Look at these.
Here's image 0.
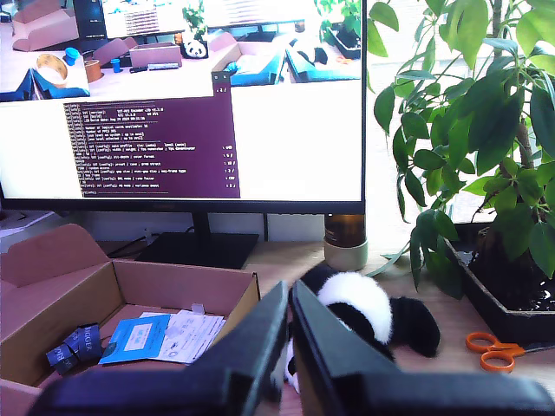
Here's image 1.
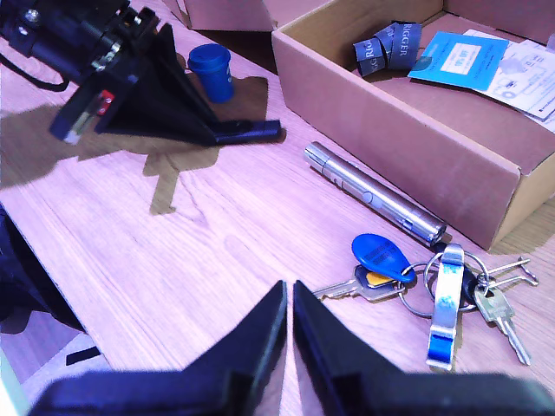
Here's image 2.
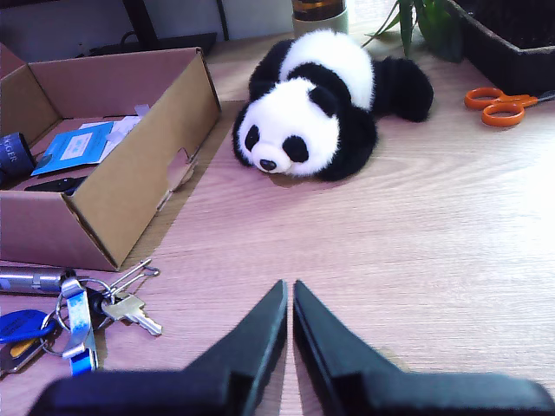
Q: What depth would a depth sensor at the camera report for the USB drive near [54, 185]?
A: around 332 mm
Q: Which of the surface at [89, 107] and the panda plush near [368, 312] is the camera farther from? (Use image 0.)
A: the surface at [89, 107]
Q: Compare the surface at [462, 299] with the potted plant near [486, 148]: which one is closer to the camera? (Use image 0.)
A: the potted plant near [486, 148]
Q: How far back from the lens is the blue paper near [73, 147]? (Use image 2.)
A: around 391 mm
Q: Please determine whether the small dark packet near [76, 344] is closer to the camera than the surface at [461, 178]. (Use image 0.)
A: yep
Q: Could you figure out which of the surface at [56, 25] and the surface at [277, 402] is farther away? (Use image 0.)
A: the surface at [56, 25]
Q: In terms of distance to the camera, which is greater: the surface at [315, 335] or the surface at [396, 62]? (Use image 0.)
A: the surface at [396, 62]
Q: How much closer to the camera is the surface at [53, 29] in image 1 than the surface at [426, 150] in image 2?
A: 56 mm
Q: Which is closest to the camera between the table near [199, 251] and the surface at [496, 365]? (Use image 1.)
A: the surface at [496, 365]
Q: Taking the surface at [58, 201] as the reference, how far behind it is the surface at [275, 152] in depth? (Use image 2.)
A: around 59 mm
